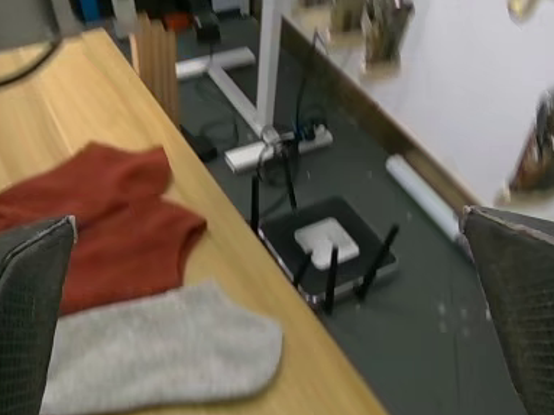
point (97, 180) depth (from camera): 18.2 inches.
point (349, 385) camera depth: 15.3 inches.
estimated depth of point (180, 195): 18.9 inches.
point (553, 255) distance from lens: 3.3 inches.
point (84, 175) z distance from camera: 18.2 inches.
